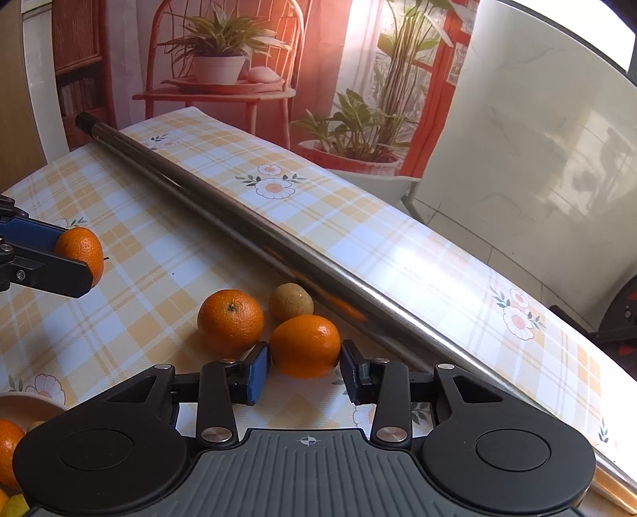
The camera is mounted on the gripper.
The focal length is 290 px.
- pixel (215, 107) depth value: 69.6 centimetres
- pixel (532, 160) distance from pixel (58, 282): 125.4 centimetres
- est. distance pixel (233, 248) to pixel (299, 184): 11.8 centimetres
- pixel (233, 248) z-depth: 22.2 centimetres
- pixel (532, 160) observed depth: 79.5 centimetres
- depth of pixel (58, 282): 10.1 centimetres
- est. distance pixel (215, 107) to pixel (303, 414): 81.2 centimetres
